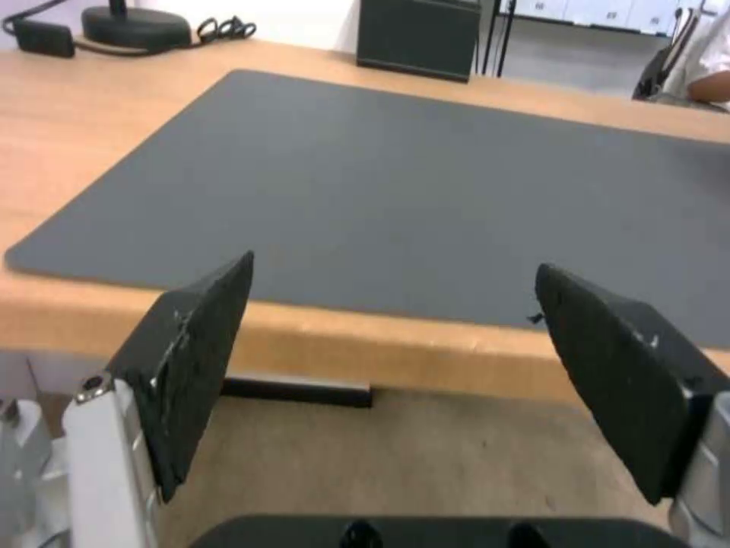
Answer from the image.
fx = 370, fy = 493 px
Q1. How far is it from the black box at (418, 33) over to the point at (494, 434)? A rough figure will do.
A1. ~0.90 m

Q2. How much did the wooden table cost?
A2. The photo can't tell us the table's price.

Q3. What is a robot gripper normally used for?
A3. Grasping and holding objects

Q4. I'd like to know which is nearer the camera: the black box at (418, 33) or the point at (703, 450).
A4. The point at (703, 450)

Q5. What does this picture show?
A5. A robot gripper's two black fingers are in front of a light wooden table with a large, empty dark grey mat on it.

